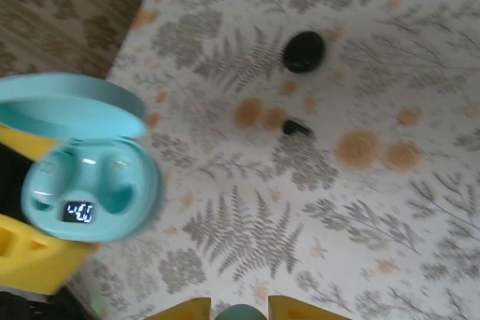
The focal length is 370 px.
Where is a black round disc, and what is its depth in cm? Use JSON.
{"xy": [303, 49], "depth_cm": 39.8}
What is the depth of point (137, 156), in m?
0.14
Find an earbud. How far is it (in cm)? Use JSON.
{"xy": [55, 171], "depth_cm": 13.9}
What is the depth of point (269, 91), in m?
0.43
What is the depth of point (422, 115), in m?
0.32
